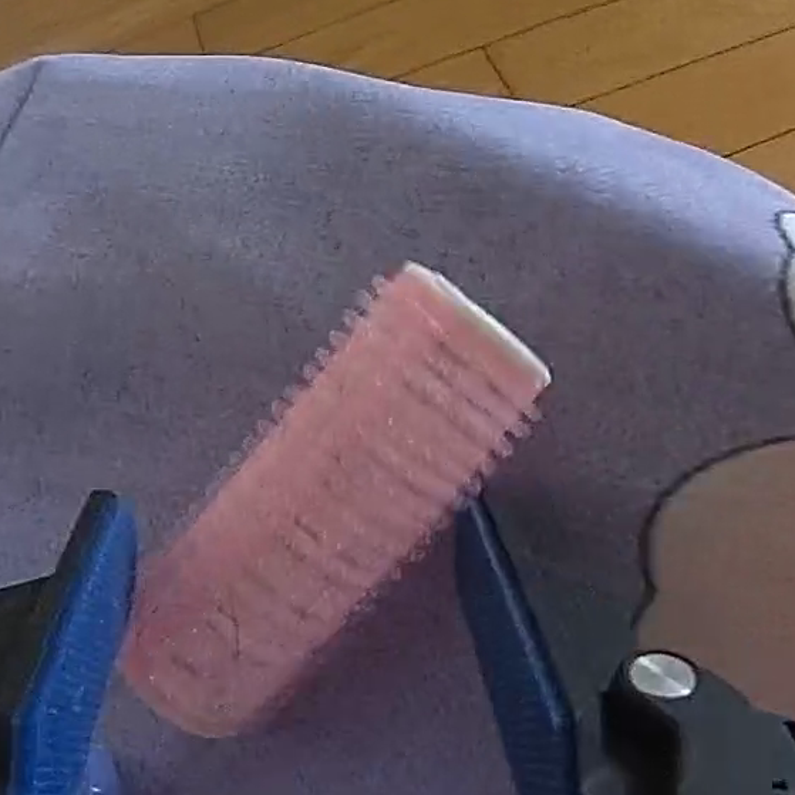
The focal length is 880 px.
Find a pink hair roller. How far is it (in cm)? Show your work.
Pixel: (340, 489)
Edges: (246, 449), (399, 577)
Apparent size = sqrt((399 - 246)^2 + (577 - 449)^2) = 199 px
Physical size: about 2.8 cm
Distance = focal length * physical size / apparent size = 880 * 2.8 / 199 = 12.4 cm
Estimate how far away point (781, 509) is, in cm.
10.7
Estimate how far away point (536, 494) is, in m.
0.124
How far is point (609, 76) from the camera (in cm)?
84.9
